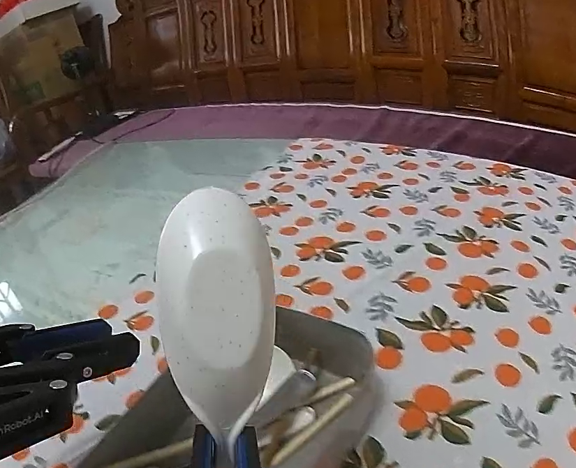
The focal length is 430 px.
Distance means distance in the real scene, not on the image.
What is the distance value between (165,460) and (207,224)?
0.196 m

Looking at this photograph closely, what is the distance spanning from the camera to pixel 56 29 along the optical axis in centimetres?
163.4

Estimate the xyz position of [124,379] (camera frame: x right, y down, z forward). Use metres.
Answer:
(-0.138, 0.120, 0.331)

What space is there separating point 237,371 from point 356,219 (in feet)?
1.313

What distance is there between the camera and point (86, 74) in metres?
1.637

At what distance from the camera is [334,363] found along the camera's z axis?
292 millimetres

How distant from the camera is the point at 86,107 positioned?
68.89 inches

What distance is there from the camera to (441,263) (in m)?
0.400

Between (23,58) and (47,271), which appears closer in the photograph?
(47,271)

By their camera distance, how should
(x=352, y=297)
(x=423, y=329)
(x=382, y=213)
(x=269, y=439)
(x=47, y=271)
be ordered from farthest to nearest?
(x=47, y=271) > (x=382, y=213) > (x=352, y=297) > (x=423, y=329) > (x=269, y=439)

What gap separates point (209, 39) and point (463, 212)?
136.4 cm

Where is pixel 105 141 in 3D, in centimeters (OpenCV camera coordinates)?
(-64.4, -36.7, 146.0)

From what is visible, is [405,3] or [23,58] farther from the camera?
[23,58]

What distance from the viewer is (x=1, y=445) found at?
109mm

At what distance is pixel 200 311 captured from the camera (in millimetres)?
104

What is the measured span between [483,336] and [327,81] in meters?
1.171

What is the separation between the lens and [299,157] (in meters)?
0.668

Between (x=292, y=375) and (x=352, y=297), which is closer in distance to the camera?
(x=292, y=375)

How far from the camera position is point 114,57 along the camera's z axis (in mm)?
1809

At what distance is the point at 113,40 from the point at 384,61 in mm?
1268

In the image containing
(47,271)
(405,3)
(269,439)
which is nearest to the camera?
(269,439)

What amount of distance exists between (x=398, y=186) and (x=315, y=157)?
0.516ft

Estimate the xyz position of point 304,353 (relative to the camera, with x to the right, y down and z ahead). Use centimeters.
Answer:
(1.2, 8.5, 30.2)
